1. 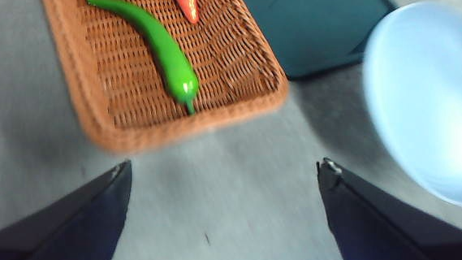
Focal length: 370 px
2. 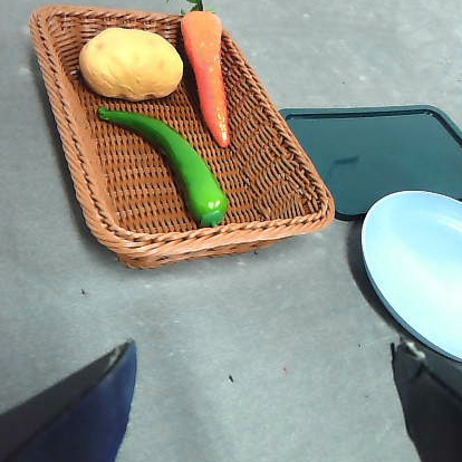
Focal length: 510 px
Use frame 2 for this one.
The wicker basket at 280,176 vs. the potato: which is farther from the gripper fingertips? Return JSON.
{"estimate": "potato"}

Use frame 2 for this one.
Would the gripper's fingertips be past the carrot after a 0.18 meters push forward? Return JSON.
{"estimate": false}

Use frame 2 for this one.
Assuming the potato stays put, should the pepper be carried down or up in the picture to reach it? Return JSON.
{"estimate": "up"}

